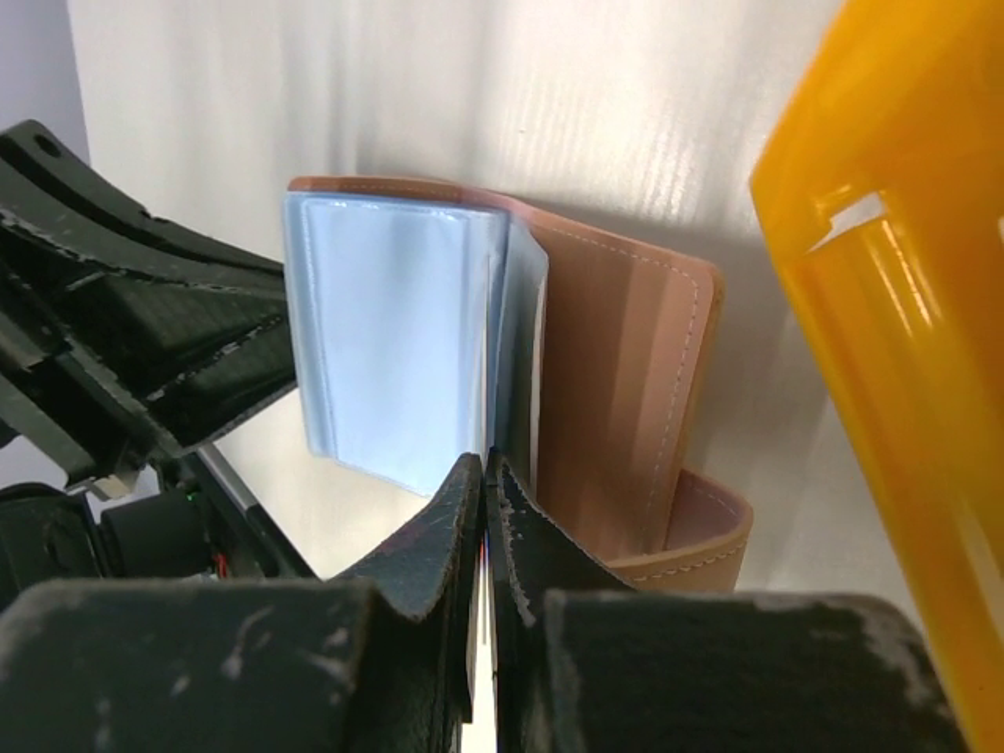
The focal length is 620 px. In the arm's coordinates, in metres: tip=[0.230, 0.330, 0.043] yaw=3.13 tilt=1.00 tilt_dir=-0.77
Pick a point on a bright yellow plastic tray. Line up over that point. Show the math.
Bright yellow plastic tray: at (894, 314)
Where the gripper would land: (545, 445)
Gap right in the image ≈ 0.083 m
Gap up in the image ≈ 0.048 m
Image right, in the arm's axes = (cos(yaw), sin(yaw)) = (cos(3.13), sin(3.13)) = (-1.000, 0.012)
Image up, in the arm's axes = (-sin(yaw), cos(yaw)) = (-0.012, -1.000)
Move = gap right · image right + gap up · image up = 0.083 · (-1.000, 0.012) + 0.048 · (-0.012, -1.000) = (-0.084, -0.047) m
New position = tip + move = (0.230, 0.330) + (-0.084, -0.047) = (0.146, 0.283) m
Distance to move = √((-0.084)² + (-0.047)²) = 0.096 m
Lined up before the move (within 0.02 m)? 0.096 ≥ 0.02, so no
